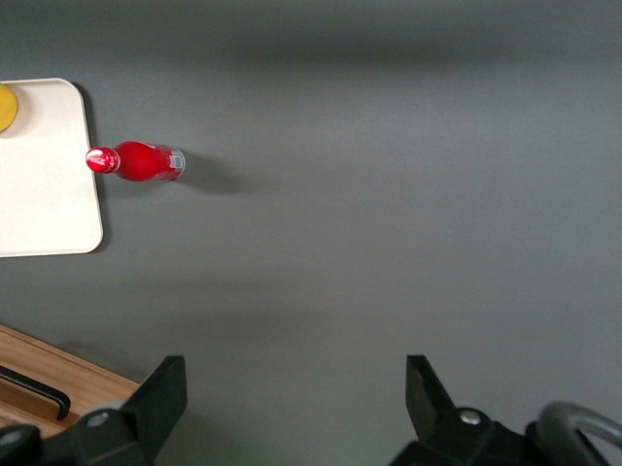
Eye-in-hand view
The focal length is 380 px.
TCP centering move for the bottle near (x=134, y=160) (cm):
20 to the left, 10 up
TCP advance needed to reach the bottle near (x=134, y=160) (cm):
29
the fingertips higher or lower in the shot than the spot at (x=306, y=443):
higher
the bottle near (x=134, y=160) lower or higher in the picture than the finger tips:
higher
